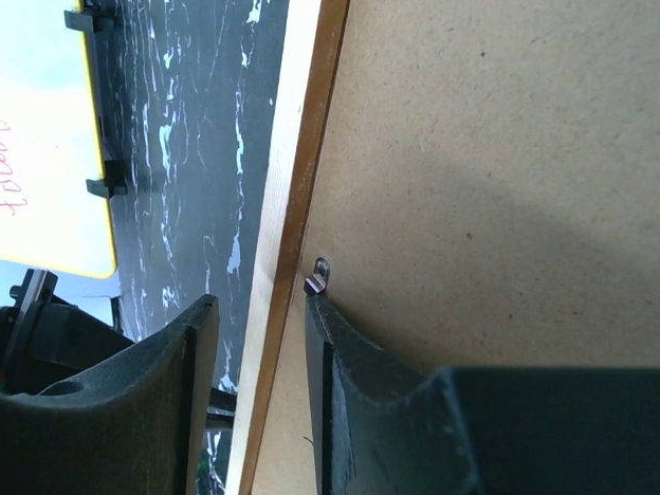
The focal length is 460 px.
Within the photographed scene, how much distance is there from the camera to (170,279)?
36.9 cm

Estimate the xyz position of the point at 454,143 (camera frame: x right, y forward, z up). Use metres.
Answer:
(0.025, 0.096, 0.021)

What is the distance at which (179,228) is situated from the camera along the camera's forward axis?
1.051ft

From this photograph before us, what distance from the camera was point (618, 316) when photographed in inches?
3.00

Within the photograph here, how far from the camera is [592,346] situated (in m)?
0.081

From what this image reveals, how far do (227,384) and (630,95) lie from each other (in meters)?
0.267

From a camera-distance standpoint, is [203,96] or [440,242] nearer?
[440,242]

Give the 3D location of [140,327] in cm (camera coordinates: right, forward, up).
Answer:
(-24.0, 55.6, -10.1)

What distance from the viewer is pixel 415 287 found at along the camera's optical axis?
0.114 meters

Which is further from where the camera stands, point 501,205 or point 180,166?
point 180,166

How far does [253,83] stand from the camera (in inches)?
7.32

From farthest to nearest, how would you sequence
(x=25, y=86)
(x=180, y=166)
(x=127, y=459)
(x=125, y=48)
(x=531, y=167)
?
1. (x=25, y=86)
2. (x=125, y=48)
3. (x=180, y=166)
4. (x=531, y=167)
5. (x=127, y=459)

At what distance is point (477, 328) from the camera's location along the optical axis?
10.0 cm

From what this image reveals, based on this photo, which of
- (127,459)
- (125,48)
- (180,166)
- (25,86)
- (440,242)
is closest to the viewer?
(127,459)

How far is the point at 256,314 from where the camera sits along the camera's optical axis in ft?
0.574

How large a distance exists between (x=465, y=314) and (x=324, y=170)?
0.192 ft

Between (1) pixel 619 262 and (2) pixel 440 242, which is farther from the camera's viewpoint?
(2) pixel 440 242

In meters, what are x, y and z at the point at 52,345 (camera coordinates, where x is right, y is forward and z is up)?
(-0.108, 0.168, -0.038)

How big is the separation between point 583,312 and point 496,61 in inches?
1.81

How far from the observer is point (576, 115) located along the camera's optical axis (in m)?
0.075

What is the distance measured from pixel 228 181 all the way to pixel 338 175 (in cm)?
11.1

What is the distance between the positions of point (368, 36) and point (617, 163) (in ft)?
0.206

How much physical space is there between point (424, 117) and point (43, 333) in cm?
16.1
